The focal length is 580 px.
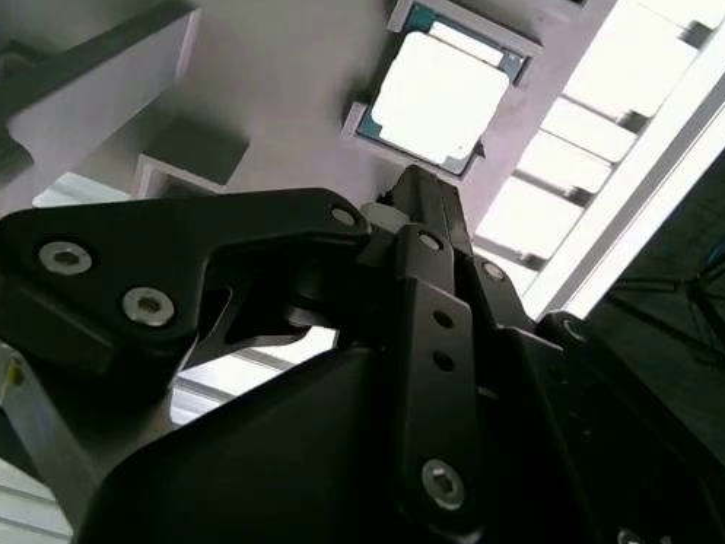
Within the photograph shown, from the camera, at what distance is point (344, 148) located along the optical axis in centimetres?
24.6

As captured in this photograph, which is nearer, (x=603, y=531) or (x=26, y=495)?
(x=603, y=531)

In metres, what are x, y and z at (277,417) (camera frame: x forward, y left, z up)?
(0.074, 0.011, -0.018)

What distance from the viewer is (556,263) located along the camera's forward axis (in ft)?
0.919

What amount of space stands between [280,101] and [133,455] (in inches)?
7.67

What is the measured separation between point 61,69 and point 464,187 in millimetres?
163

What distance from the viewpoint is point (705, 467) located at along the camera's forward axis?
9.6cm

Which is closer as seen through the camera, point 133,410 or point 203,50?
point 133,410

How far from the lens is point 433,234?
0.127 m

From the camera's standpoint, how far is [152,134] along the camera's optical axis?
0.250 m

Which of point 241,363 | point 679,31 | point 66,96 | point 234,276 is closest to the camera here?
point 234,276

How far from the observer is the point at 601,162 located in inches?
9.81

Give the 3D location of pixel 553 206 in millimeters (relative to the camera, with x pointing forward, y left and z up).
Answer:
(263, -88, 30)

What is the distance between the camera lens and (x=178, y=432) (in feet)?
0.224

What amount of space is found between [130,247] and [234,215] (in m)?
0.022

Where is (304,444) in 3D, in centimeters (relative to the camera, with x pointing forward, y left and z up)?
(7.2, 0.7, -2.1)

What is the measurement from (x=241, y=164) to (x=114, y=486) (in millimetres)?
208

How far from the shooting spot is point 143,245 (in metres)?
0.086

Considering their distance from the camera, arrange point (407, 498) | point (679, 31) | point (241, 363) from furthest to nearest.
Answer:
point (241, 363) > point (679, 31) > point (407, 498)

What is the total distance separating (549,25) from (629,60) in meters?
0.039

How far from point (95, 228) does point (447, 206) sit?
3.66 inches

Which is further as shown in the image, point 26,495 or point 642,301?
point 642,301

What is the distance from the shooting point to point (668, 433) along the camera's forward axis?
101 millimetres
